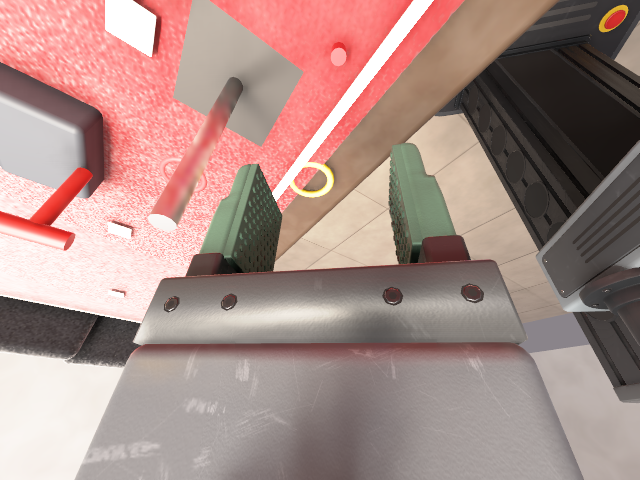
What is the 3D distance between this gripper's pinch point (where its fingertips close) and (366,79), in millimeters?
175

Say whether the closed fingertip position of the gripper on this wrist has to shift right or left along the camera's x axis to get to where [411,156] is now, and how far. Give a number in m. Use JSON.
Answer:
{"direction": "right", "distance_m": 0.032}

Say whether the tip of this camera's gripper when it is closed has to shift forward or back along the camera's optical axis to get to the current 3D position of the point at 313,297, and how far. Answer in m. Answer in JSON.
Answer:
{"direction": "back", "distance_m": 0.063}

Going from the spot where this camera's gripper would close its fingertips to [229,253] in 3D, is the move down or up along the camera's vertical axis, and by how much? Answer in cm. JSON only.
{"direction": "down", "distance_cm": 3.2}

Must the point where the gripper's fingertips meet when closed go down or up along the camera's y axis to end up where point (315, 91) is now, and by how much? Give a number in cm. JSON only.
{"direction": "up", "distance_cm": 12.5}

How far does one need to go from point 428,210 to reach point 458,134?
1.224m

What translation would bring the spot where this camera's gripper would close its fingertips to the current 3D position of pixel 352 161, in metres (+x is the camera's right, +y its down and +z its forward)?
(0.039, -0.077, 0.209)

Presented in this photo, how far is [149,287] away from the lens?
0.680 m

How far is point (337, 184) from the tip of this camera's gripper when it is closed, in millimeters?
249

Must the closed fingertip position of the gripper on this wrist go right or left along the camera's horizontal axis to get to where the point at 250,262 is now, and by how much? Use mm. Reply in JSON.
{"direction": "left", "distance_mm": 32}

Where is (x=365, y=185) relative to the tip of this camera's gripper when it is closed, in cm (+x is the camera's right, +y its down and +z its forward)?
(23.3, -25.7, 120.6)

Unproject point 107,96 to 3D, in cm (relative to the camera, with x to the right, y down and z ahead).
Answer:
(-22.9, -15.5, 27.5)

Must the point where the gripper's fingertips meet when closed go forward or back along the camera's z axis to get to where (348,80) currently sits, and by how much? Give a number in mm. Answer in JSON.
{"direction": "forward", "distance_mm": 123}

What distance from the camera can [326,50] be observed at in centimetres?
23.3

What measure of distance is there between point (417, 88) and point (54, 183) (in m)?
0.451

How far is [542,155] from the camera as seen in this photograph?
42.3 cm

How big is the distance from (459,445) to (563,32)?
940 millimetres

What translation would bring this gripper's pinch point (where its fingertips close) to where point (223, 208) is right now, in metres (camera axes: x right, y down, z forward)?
(-0.043, 0.015, -0.025)

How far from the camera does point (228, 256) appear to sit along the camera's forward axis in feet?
0.291

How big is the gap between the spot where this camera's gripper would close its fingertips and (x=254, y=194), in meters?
0.038
